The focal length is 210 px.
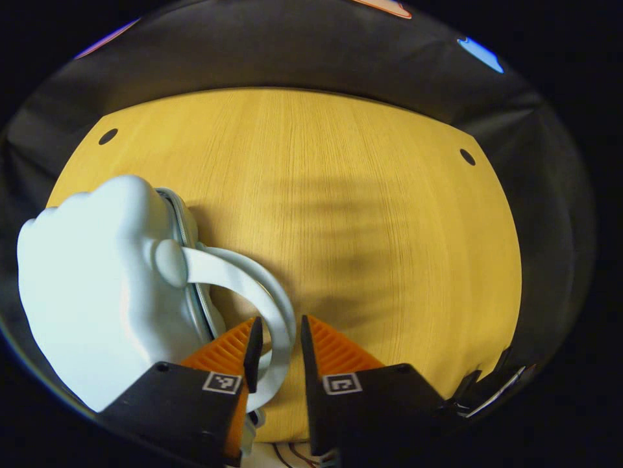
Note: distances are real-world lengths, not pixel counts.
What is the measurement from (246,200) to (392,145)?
29.7cm

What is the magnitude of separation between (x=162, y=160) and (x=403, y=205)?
41.1 centimetres

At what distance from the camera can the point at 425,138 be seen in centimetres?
37.8

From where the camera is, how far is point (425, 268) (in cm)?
28.7

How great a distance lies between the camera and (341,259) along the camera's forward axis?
0.878 ft

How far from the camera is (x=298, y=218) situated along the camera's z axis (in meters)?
0.274

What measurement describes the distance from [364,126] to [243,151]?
0.239 metres

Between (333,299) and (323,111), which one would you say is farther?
(323,111)

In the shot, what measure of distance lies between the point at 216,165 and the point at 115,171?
229 millimetres

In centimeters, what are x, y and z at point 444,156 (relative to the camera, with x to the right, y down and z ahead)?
(31.0, -19.6, 37.3)

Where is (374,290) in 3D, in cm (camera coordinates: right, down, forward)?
(8.7, 8.6, 26.2)

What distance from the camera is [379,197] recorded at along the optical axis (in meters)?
0.307

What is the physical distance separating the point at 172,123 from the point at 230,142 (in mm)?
167

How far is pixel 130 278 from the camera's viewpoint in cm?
9.1

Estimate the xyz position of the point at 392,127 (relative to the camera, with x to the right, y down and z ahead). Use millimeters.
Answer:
(181, -253, 365)

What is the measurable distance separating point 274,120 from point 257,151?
0.092m

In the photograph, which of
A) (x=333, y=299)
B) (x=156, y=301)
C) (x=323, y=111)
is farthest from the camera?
(x=323, y=111)

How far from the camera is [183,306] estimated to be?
12.6 cm

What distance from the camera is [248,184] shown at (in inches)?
10.85

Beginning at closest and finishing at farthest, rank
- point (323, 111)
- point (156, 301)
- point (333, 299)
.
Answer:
point (156, 301)
point (333, 299)
point (323, 111)

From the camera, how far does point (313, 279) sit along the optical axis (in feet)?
0.828

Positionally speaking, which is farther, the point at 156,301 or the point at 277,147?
the point at 277,147
